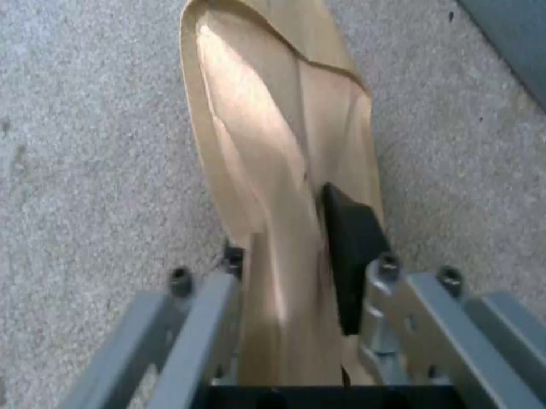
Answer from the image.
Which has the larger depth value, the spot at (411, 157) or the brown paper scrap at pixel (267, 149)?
My answer is the spot at (411, 157).
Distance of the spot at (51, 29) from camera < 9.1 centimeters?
No
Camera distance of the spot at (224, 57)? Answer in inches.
Somewhere near 5.1 inches.
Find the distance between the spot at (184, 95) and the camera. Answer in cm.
About 15.6 centimeters from the camera.
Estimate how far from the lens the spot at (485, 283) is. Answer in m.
Around 0.133 meters.
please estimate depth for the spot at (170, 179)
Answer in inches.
5.7 inches, roughly.
